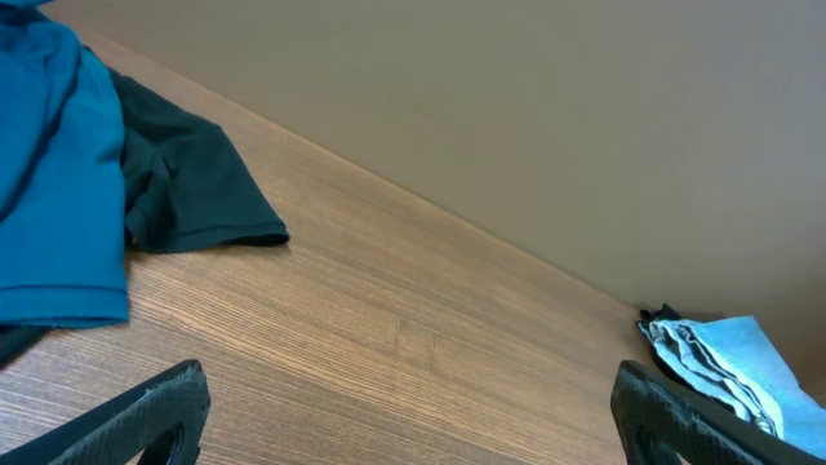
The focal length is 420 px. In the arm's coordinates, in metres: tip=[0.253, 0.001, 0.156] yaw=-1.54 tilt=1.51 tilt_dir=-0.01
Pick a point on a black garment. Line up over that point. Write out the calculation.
Black garment: pixel (199, 207)
Where the gripper would land: below the image
Offset right in the image ≈ -0.119 m
Offset up in the image ≈ 0.258 m
Image right, in the arm's axes = (cos(yaw), sin(yaw)) = (cos(-1.54), sin(-1.54)) = (0.031, -1.000)
Image up, in the arm's axes = (-sin(yaw), cos(yaw)) = (1.000, 0.031)
Move = offset right × image right + offset up × image up = -0.119 × (0.031, -1.000) + 0.258 × (1.000, 0.031) = (0.254, 0.127) m
Target = tip + move = (0.253, 0.001) + (0.254, 0.127) = (0.507, 0.128) m
Length of the move = √(0.254² + 0.127²) = 0.284 m
Lined up already (within 0.02 m)? 0.284 ≥ 0.02, so no
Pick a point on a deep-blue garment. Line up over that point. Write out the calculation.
Deep-blue garment: pixel (61, 123)
Where the gripper would land: below the image
Offset right in the image ≈ -0.240 m
Offset up in the image ≈ 0.267 m
Image right, in the arm's axes = (cos(yaw), sin(yaw)) = (cos(-1.54), sin(-1.54)) = (0.031, -1.000)
Image up, in the arm's axes = (-sin(yaw), cos(yaw)) = (1.000, 0.031)
Move = offset right × image right + offset up × image up = -0.240 × (0.031, -1.000) + 0.267 × (1.000, 0.031) = (0.260, 0.248) m
Target = tip + move = (0.253, 0.001) + (0.260, 0.248) = (0.513, 0.249) m
Length of the move = √(0.260² + 0.248²) = 0.359 m
Lined up already (within 0.02 m)? 0.359 ≥ 0.02, so no
